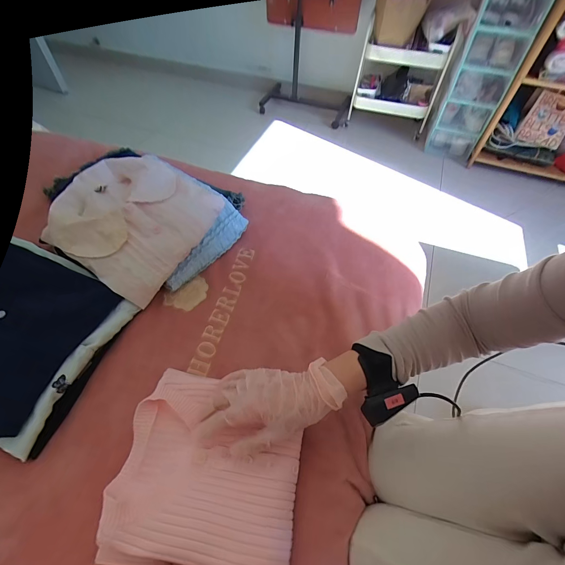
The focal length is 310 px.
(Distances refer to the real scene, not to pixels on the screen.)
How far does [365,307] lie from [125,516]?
1.456 feet

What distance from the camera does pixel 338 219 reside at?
2.194 feet

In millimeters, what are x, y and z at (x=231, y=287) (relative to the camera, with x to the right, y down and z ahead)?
(-96, 9, 580)

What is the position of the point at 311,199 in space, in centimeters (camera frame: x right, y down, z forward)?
(7.1, -20.0, 74.7)

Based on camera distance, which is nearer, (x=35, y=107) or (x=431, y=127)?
(x=431, y=127)

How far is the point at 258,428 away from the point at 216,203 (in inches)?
14.96

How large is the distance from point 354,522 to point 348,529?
0.010m

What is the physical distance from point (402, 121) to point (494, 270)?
994 mm

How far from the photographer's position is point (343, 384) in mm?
370

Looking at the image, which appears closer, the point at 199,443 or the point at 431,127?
the point at 199,443

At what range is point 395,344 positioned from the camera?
0.376 m

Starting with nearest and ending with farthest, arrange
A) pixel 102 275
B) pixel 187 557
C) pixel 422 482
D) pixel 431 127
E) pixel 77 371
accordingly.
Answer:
pixel 187 557, pixel 422 482, pixel 77 371, pixel 102 275, pixel 431 127

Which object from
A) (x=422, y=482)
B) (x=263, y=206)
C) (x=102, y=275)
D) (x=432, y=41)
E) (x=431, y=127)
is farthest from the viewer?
(x=431, y=127)

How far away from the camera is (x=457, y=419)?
43.2cm

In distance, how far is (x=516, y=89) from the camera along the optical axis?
1.362 metres

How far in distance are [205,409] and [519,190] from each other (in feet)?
5.893

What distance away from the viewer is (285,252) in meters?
0.613

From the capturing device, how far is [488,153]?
1.492 m

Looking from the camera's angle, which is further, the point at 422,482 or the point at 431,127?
the point at 431,127

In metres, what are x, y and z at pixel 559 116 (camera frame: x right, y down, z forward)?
(1.258, -0.752, 1.400)

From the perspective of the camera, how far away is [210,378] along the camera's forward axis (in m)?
0.472

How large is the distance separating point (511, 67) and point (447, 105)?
10.63 inches

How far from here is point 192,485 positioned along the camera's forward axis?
0.370 meters
